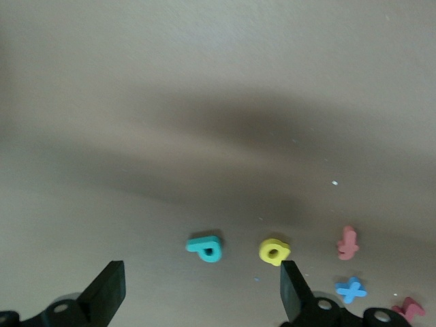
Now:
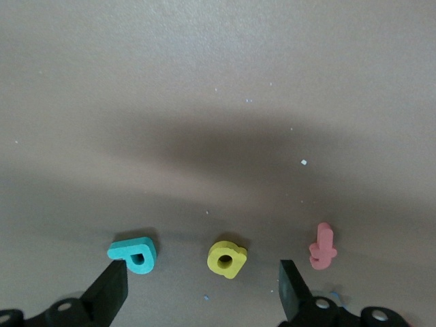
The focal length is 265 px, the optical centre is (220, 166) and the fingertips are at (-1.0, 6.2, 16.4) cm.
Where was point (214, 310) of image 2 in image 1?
[263, 289]
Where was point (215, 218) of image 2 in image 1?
[265, 222]
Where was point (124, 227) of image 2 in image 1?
[197, 228]
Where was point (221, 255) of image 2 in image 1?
[270, 249]
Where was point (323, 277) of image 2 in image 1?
[347, 265]
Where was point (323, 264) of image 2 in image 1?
[348, 256]
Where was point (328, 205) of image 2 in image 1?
[352, 213]
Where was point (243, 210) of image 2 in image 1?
[287, 216]
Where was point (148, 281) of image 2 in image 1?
[216, 267]
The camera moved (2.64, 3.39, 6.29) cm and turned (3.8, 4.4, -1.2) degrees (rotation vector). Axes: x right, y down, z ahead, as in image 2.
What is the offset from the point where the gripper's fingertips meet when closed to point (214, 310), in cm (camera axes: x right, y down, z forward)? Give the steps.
In image 1: (263, 289)
Lens distortion: small
Without the rotation = (263, 289) rotated by (-3.8, -4.4, 1.2) degrees = (241, 310)
Disparity in x = 241 - 214 = 27 px
Pixels from centre = 241 - 220 = 21 px
Depth = (focal length * move right - pixels from centre * move ahead) / disparity = (265 * 2.64 - 21 * 6.29) / 27 = (699.6 - 132.09) / 27 = 567.51 / 27 = 21.0 cm
Right of the camera: about -0.5 cm
Down from the camera: about 11.6 cm
From the fingertips = (right, down, depth) - fingertips = (-0.5, 11.6, 21.0) - (-1.0, 6.2, 16.4) = (0.5, 5.4, 4.6) cm
Is that point where the fingertips would close? no
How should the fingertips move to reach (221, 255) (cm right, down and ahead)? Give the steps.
In image 1: (270, 249)
Lens distortion: small
Without the rotation = (270, 249) rotated by (-3.8, -4.4, 1.2) degrees = (248, 269)
Disparity in x = 248 - 221 = 27 px
Pixels from centre = 248 - 220 = 28 px
Depth = (focal length * move right - pixels from centre * move ahead) / disparity = (265 * 2.64 - 28 * 6.29) / 27 = (699.6 - 176.12) / 27 = 523.48 / 27 = 19.4 cm
Right of the camera = (x - centre x) * depth / focal length = (221 - 220) * 19.4 / 265 = 0.1 cm
Down from the camera = (y - centre y) * depth / focal length = (255 - 166) * 19.4 / 265 = 6.5 cm
From the fingertips = (right, down, depth) - fingertips = (0.1, 6.5, 19.4) - (-1.0, 6.2, 16.4) = (1.1, 0.3, 3.0) cm
Is that point where the fingertips would close? no
